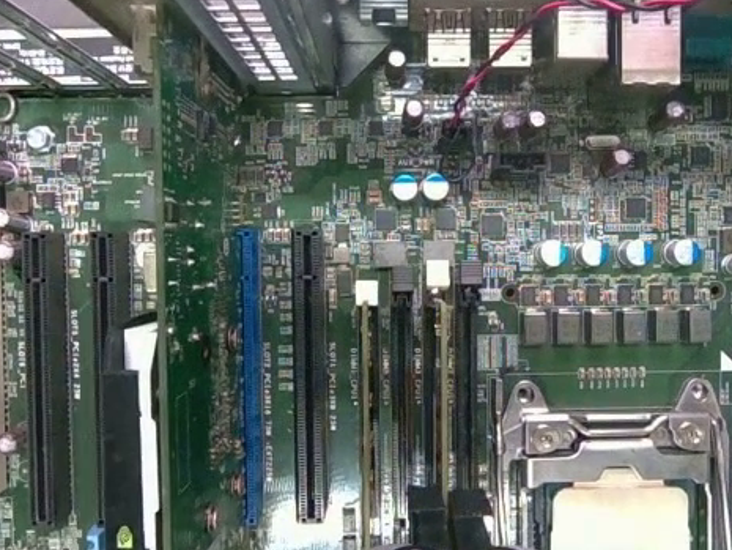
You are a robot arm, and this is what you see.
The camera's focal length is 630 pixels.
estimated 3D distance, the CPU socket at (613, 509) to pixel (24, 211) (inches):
8
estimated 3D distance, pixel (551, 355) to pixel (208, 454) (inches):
4
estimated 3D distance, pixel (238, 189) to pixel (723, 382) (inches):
7
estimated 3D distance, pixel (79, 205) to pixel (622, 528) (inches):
8
